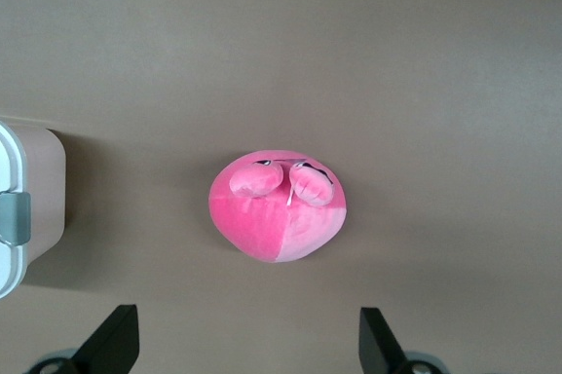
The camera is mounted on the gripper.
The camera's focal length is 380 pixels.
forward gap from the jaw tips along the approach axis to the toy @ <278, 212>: 0.278 metres
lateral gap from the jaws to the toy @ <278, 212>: right 0.013 metres
